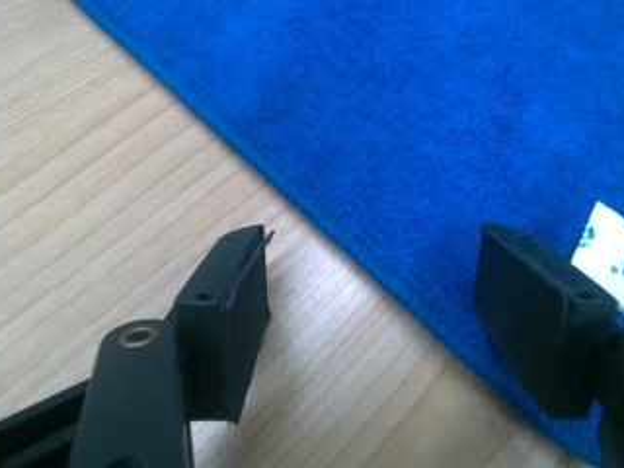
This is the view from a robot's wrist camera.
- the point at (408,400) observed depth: 99 mm
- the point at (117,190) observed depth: 125 mm
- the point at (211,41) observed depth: 146 mm
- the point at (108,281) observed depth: 114 mm
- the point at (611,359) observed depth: 62 mm
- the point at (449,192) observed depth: 120 mm
